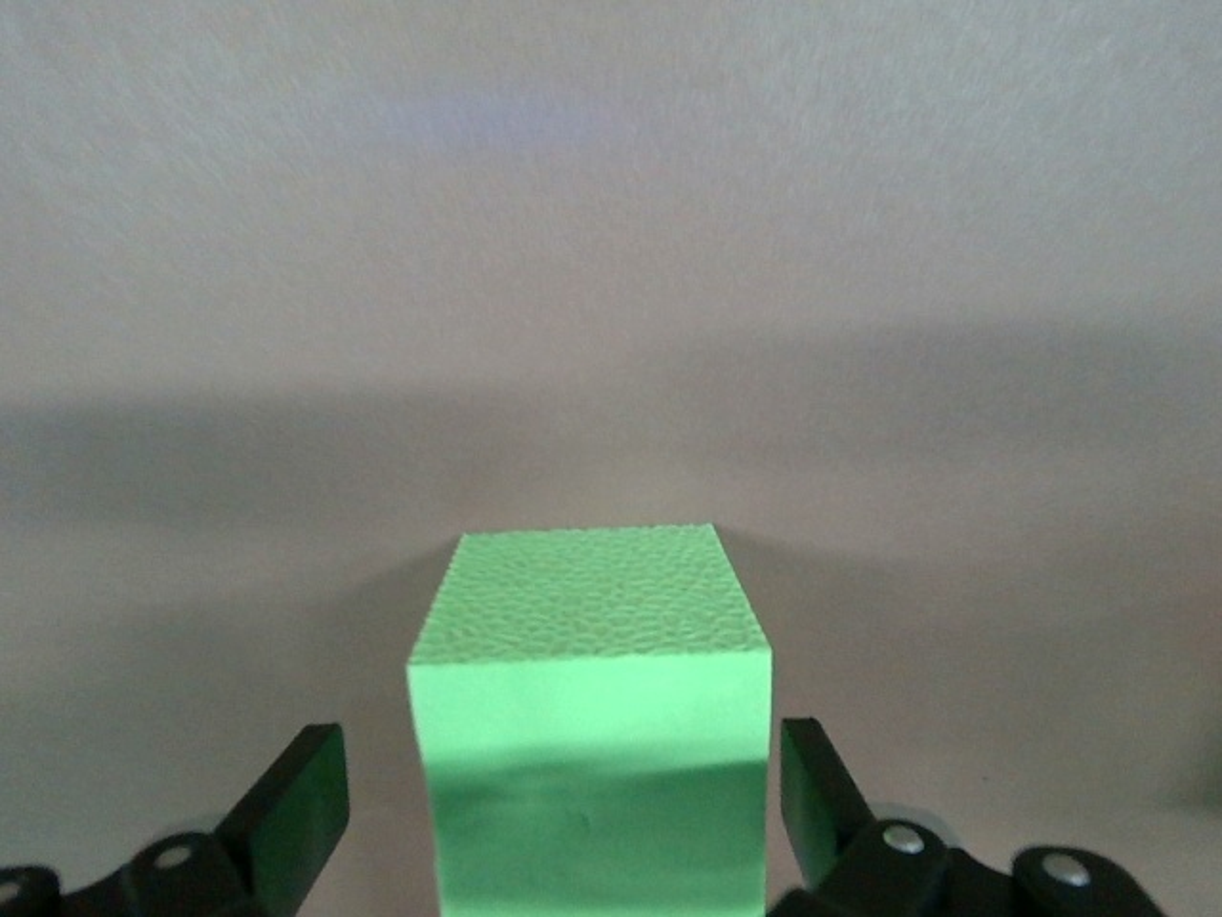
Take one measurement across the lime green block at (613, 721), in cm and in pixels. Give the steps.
Real size ~ 5.9 cm
Opposite edges: (415, 721), (768, 721)
Size in pixels = 768 - 415 = 353 px
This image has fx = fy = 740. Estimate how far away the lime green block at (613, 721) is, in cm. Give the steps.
Distance from the camera = focal length * real size / size in pixels = 740 * 5.9 / 353 = 12.4 cm
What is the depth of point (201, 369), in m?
0.17
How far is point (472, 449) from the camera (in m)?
0.17
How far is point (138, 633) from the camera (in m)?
0.18
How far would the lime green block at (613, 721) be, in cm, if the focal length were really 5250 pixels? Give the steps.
Distance from the camera = focal length * real size / size in pixels = 5250 * 5.9 / 353 = 87.7 cm
